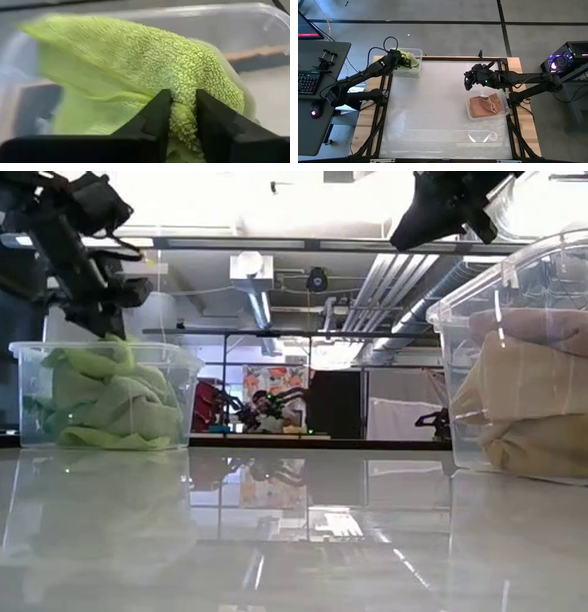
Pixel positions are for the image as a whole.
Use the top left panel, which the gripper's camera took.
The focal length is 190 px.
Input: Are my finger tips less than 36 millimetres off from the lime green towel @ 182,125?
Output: Yes
